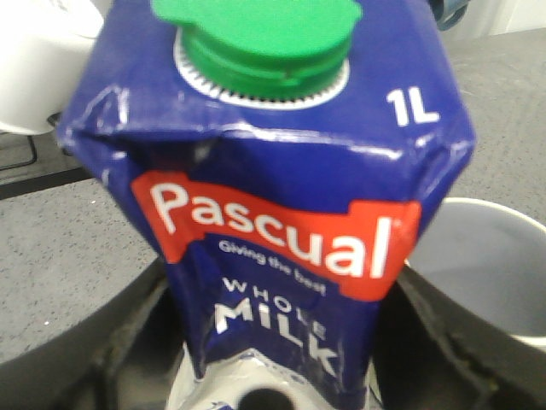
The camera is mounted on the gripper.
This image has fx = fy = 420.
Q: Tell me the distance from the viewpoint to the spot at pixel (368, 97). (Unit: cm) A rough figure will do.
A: 6
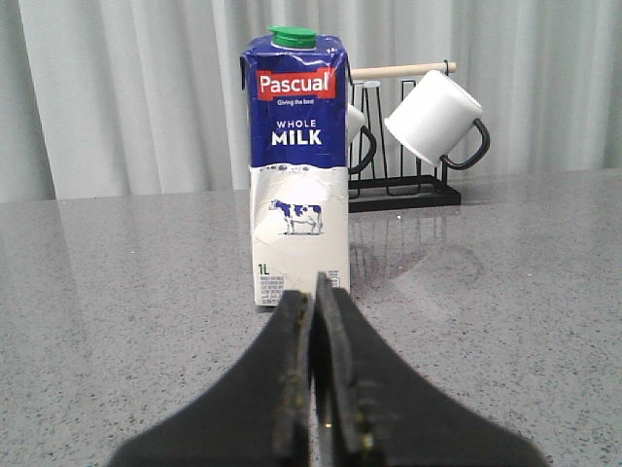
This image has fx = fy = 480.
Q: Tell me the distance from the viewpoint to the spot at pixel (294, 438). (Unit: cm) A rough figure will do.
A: 6
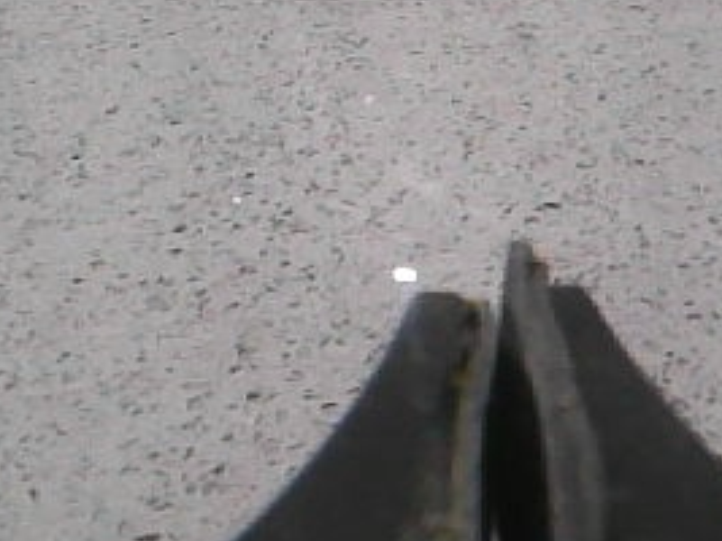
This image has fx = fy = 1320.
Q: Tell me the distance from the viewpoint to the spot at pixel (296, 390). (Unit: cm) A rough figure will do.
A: 22
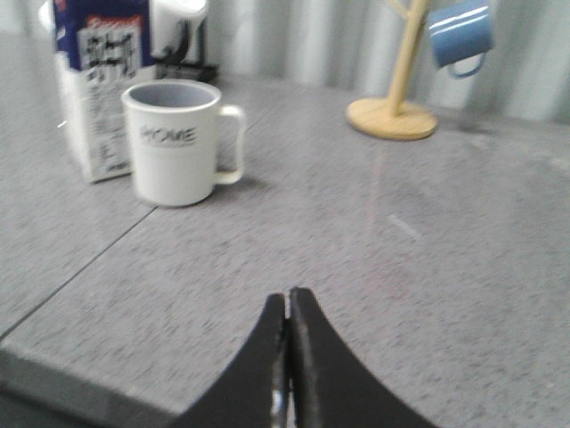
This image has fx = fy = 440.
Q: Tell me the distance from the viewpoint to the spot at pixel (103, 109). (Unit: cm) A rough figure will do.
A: 41
